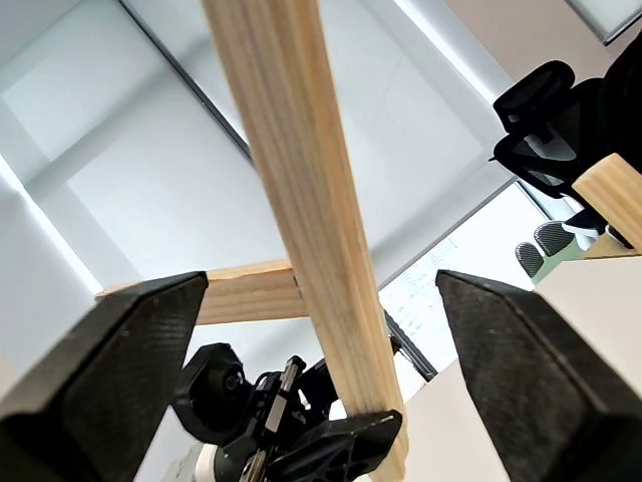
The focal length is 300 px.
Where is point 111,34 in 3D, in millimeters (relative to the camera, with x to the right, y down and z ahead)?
(-1025, -1102, 1482)

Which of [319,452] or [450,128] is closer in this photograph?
[319,452]

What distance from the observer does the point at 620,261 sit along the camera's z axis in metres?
0.48

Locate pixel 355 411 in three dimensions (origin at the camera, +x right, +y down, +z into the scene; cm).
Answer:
(1.6, 7.0, 14.0)

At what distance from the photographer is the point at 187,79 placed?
1491 millimetres

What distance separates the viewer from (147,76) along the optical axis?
1488mm

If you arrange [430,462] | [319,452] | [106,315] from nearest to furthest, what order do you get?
[106,315]
[319,452]
[430,462]

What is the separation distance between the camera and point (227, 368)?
0.566 ft

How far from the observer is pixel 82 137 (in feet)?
4.83

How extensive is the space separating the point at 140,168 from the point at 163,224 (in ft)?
0.96

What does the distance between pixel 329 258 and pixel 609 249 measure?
65.6 centimetres

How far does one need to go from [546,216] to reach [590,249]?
1.27m

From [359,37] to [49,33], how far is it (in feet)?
5.03

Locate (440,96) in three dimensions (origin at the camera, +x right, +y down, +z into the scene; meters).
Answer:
(0.605, -0.817, 1.539)

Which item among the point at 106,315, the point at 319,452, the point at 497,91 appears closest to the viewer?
the point at 106,315

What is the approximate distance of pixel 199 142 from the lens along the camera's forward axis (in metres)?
1.48

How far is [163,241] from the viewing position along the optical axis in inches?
57.33

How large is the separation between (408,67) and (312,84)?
5.835 ft

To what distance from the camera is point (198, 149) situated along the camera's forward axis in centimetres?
148.1

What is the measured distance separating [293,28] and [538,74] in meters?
1.52

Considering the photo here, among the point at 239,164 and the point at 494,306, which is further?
the point at 239,164

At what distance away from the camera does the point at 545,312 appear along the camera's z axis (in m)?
0.06

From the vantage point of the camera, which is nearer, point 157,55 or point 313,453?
point 313,453
